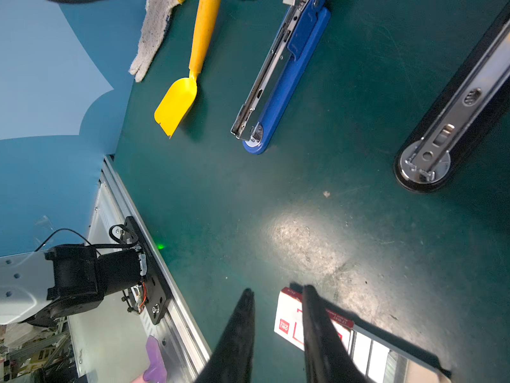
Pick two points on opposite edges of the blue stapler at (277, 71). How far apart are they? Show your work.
True span ≈ 3.8 cm
Edge pixels: (262, 65), (298, 81)
Span in the image = √((298 - 262)² + (81 - 65)²) = 39 px
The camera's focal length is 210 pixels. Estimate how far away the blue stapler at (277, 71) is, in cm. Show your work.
Depth = focal length × true span / span in the image = 210 × 3.8 / 39 = 20.5 cm
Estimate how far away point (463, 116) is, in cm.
12.5
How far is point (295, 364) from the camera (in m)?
0.213
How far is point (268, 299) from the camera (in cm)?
23.6
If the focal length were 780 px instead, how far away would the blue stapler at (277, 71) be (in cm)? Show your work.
Depth = focal length × true span / span in the image = 780 × 3.8 / 39 = 76.0 cm
